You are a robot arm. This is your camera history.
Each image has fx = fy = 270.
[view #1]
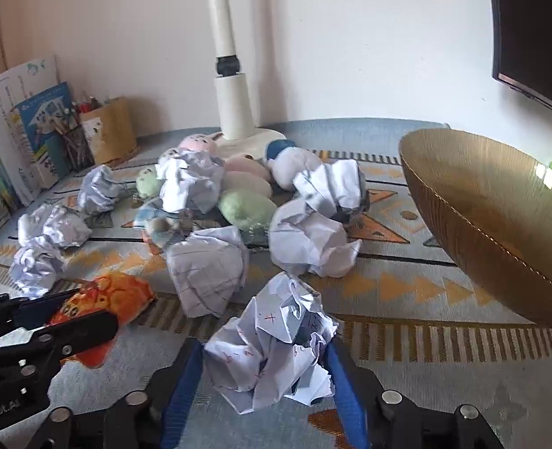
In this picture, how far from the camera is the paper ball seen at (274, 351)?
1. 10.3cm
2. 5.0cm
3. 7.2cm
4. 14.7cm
1

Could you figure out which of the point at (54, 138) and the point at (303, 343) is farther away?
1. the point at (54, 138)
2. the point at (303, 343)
1

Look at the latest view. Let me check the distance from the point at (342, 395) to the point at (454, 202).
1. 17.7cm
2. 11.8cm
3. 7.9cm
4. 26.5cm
4

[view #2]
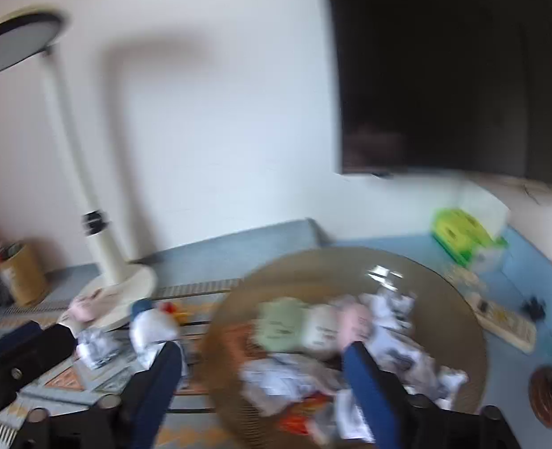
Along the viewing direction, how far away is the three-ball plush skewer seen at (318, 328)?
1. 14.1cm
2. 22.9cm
2

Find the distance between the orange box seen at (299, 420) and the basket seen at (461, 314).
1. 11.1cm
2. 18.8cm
2

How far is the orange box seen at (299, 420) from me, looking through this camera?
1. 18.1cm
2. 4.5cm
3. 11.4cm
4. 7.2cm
1

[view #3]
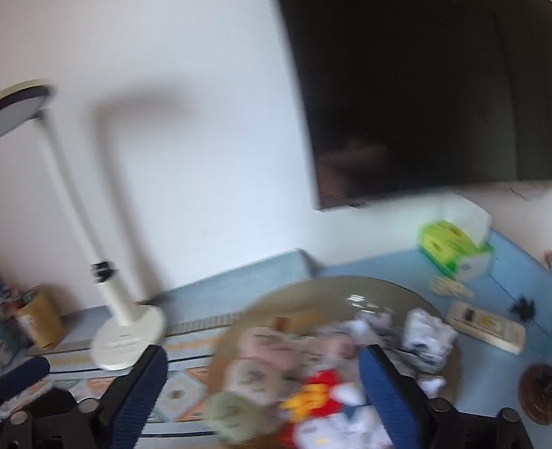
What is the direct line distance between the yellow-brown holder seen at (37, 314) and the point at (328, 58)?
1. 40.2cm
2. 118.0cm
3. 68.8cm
3

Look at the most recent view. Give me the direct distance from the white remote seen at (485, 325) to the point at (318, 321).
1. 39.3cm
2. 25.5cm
2

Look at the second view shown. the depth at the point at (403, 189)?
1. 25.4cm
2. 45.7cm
2

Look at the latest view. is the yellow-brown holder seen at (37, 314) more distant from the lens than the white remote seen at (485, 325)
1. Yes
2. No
1

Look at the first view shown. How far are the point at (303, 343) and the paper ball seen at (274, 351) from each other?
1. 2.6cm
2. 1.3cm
2

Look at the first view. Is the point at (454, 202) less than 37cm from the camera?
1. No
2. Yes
2

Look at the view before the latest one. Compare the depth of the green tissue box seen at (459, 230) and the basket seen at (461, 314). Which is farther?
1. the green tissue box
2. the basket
1

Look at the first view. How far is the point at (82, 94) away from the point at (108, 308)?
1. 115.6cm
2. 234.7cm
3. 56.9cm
3

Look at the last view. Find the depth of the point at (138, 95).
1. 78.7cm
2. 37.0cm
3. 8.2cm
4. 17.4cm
2

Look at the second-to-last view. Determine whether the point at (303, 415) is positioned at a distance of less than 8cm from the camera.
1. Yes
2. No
2

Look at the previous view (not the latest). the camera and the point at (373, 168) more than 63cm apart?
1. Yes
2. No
2

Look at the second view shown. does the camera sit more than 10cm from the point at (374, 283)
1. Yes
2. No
1

